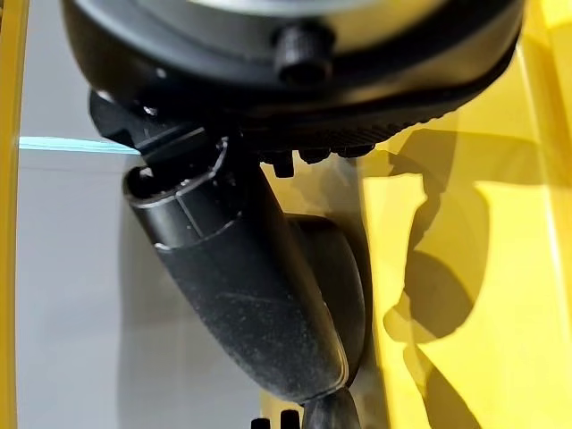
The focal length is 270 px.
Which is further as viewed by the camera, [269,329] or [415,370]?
[415,370]

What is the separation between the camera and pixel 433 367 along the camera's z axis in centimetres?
12.3

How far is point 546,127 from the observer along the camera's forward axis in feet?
0.298

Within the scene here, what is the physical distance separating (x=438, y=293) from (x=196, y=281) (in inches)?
4.11

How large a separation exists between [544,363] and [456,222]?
55 millimetres

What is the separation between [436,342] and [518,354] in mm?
30

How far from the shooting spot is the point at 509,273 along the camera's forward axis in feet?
0.319

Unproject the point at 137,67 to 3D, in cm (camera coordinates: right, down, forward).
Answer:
(-2.7, -2.8, 4.8)

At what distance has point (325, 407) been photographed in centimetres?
10.2

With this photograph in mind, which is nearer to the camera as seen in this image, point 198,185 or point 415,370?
point 198,185

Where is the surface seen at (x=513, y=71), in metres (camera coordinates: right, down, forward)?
(0.080, -0.053, 0.094)

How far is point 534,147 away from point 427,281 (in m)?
0.064

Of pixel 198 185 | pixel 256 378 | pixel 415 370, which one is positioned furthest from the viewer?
pixel 415 370

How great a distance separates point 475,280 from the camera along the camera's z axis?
0.349 feet

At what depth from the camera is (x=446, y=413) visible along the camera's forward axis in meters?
0.118

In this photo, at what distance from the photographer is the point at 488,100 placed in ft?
0.328

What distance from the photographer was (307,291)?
0.263 ft

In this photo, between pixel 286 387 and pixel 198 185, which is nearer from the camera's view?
pixel 198 185

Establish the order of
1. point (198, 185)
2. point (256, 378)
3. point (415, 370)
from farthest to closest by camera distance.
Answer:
point (415, 370), point (256, 378), point (198, 185)

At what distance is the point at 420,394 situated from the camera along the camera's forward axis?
0.423 feet

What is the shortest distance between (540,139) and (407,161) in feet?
0.153

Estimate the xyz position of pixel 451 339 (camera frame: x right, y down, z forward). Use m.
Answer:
(0.071, 0.050, 0.115)

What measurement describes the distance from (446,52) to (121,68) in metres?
0.058
